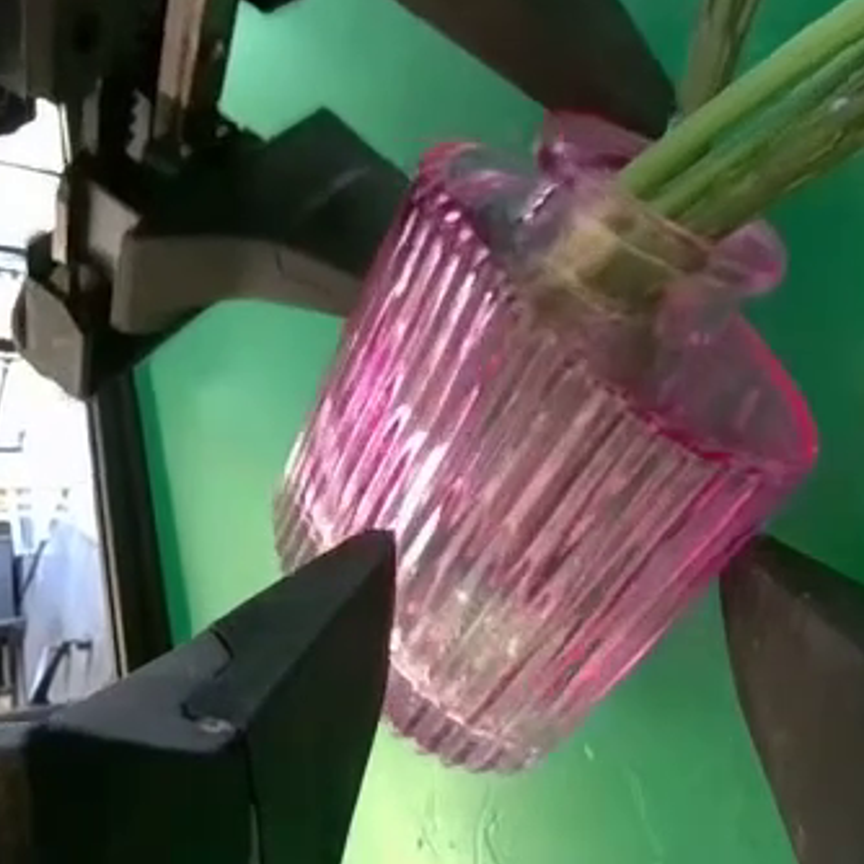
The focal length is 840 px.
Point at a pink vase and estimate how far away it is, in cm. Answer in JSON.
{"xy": [570, 477], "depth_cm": 9.1}
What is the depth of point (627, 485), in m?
0.09
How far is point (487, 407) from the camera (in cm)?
9.4
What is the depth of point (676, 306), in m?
0.09
